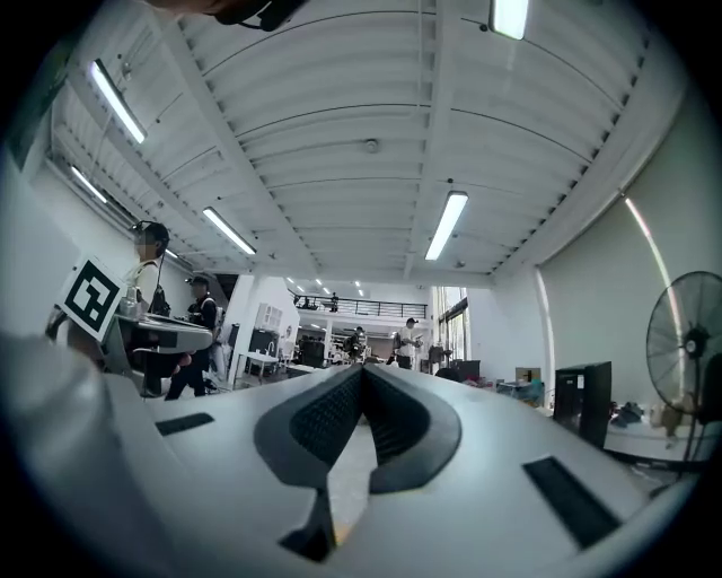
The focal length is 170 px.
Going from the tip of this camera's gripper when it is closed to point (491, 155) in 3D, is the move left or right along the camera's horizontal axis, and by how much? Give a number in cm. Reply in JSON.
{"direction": "right", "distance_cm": 122.2}

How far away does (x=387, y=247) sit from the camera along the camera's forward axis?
9.543 feet

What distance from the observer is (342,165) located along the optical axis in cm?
156.3

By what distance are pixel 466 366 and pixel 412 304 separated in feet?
11.306

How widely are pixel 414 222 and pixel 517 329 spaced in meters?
2.612

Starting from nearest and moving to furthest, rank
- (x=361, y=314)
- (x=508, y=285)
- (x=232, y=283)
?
(x=508, y=285), (x=232, y=283), (x=361, y=314)

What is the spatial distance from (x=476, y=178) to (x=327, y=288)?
5.785 metres

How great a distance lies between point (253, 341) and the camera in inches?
134.82

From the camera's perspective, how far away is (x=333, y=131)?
48.07 inches

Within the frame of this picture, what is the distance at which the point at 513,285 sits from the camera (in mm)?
2543

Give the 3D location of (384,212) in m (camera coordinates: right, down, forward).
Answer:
(0.255, -0.910, 2.158)

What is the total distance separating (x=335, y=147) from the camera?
137.3 centimetres

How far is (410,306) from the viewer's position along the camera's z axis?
659.1 cm

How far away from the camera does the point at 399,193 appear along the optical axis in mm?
1837

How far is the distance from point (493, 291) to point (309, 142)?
413.3 centimetres

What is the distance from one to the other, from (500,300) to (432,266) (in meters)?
1.610

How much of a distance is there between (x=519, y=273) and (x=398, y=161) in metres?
2.788

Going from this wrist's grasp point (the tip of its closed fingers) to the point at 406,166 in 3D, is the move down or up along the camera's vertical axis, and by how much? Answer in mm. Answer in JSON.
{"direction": "up", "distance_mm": 1217}

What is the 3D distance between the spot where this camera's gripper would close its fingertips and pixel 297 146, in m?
1.982

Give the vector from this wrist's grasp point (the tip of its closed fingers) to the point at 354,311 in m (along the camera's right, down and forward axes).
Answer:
(-0.384, 1.099, 6.343)

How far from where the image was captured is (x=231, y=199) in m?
1.997

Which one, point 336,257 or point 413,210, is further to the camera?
point 336,257

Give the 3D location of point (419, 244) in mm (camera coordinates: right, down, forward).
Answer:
(895, -607, 2697)

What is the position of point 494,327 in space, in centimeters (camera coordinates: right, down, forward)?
(276.7, 100.1, 303.5)

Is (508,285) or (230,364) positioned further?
(230,364)

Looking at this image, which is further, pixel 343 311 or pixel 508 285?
pixel 343 311

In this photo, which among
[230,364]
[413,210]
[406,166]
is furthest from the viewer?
[230,364]
